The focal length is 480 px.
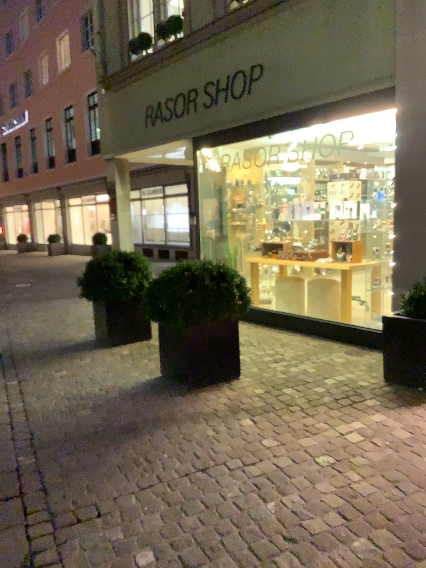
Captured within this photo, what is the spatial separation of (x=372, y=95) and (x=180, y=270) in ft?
7.73

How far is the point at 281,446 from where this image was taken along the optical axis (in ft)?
8.77

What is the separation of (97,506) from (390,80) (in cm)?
392

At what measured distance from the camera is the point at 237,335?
4.98 m

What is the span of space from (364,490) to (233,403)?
124cm

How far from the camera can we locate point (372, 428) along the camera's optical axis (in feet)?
9.25

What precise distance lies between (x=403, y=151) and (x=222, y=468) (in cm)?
299

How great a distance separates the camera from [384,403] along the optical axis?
316 cm

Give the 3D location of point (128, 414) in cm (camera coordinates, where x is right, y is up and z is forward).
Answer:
(-57, -93, 324)

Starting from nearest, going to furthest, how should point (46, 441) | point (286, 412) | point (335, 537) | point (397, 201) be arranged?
point (335, 537)
point (46, 441)
point (286, 412)
point (397, 201)

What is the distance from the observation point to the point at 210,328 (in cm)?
369

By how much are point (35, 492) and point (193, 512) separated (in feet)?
2.71

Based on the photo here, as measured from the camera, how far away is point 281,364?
414 cm

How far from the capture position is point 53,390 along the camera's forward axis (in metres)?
3.79

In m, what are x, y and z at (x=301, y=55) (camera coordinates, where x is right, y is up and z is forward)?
(0.89, 2.21, 4.74)

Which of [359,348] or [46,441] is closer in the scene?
[46,441]

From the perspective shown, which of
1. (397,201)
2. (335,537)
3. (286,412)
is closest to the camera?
(335,537)

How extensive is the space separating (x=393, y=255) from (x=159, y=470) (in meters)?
2.76

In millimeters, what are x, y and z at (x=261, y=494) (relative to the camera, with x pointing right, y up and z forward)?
(232, -1011, 2217)

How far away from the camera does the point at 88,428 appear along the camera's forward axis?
3062 mm

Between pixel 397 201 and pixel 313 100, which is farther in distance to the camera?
pixel 313 100

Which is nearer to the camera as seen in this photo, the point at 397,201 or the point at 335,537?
the point at 335,537

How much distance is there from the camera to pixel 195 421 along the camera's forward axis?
3064 mm
